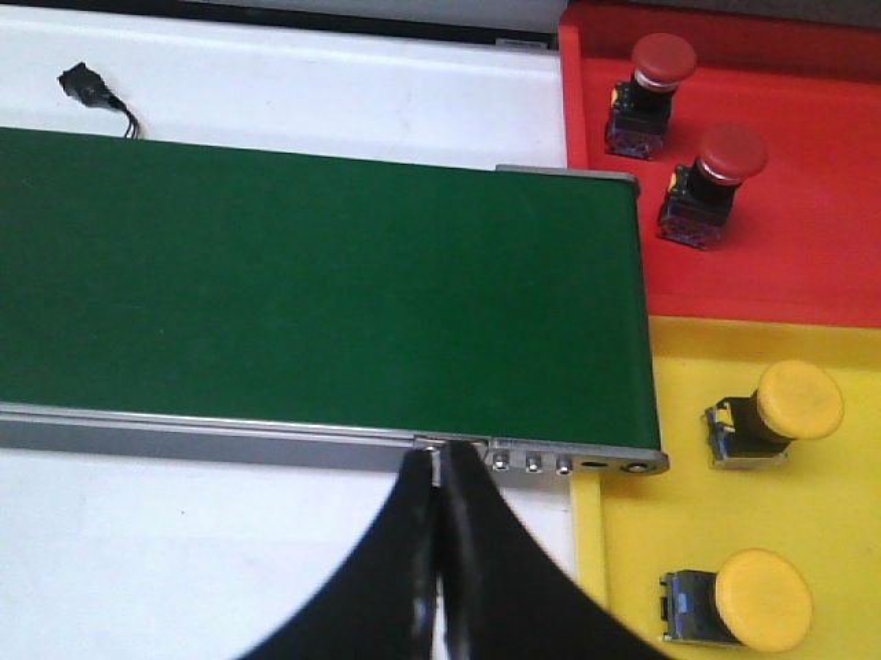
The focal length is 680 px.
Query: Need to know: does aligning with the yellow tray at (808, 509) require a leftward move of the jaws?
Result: no
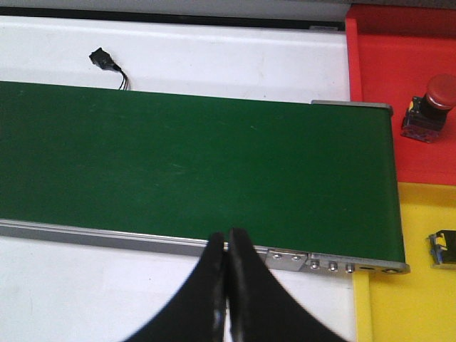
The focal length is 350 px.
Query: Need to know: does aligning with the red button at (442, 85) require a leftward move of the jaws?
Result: no
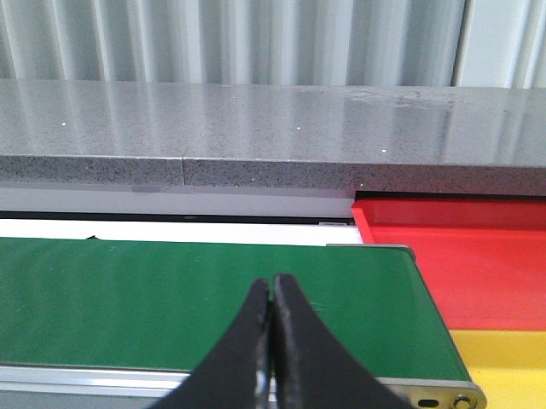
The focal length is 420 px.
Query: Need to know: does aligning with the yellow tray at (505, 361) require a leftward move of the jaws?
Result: no
